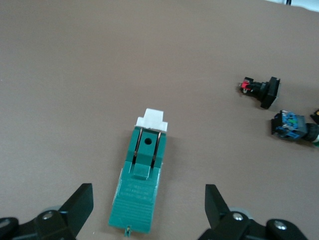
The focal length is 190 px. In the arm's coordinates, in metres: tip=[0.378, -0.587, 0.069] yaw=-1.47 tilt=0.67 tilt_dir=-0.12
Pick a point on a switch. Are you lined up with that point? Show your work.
Switch: at (142, 180)
Going straight down, the gripper lands at: (144, 204)
Error right in the image ≈ -0.003 m
Error up in the image ≈ 0.024 m
Image right, in the arm's axes = (cos(yaw), sin(yaw)) = (cos(-1.47), sin(-1.47)) = (0.101, -0.995)
Image up, in the arm's axes = (-sin(yaw), cos(yaw)) = (0.995, 0.101)
Move = error right · image right + error up · image up = -0.003 · (0.101, -0.995) + 0.024 · (0.995, 0.101) = (0.024, 0.005) m
Target = tip + move = (0.378, -0.587) + (0.024, 0.005) = (0.402, -0.582) m
Length of the move = √(0.024² + 0.005²) = 0.025 m
Lined up (within 0.02 m)? 0.025 ≥ 0.02, so no
